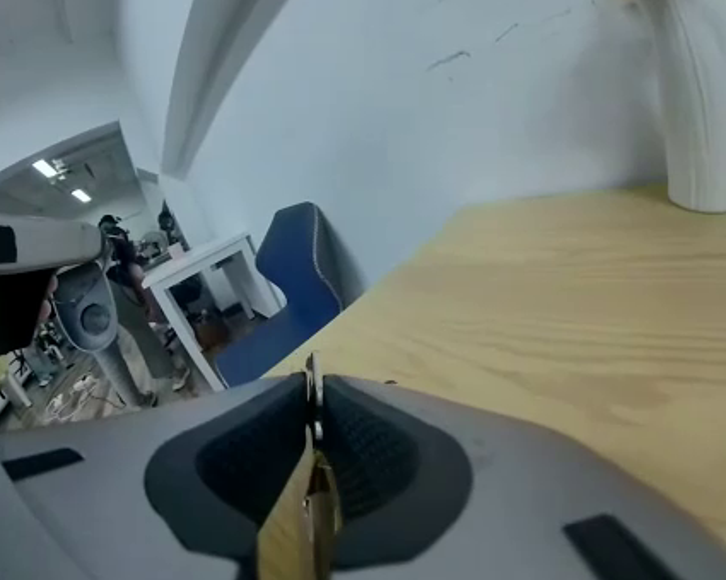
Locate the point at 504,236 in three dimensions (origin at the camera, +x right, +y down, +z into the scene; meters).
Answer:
(0.194, -0.067, 0.333)

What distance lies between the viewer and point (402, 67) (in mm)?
383

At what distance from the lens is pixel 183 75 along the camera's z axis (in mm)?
657

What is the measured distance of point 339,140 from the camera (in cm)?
58.4

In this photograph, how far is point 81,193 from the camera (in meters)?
3.150

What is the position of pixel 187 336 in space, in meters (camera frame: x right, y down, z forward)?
(-0.925, 0.286, 1.195)

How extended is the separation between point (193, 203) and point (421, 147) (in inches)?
91.43

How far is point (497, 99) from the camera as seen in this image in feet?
1.096

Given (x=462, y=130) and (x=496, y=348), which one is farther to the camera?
(x=462, y=130)

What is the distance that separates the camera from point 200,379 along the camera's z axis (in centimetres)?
188.4

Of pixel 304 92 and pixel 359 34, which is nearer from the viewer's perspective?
pixel 359 34

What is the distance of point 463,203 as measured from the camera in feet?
1.598

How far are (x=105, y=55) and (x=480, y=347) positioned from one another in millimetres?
3600

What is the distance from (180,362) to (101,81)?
2974 millimetres

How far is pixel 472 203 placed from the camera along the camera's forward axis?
47.5cm

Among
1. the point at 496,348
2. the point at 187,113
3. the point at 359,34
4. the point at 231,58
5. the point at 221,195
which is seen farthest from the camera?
the point at 221,195

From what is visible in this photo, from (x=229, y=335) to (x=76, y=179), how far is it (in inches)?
209.60
